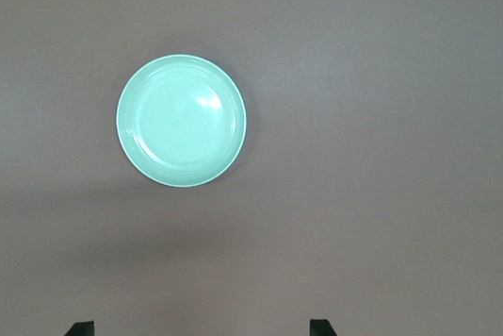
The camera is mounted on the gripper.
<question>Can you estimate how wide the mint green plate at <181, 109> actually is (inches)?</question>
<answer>7.8 in</answer>
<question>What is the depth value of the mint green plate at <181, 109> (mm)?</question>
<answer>573 mm</answer>
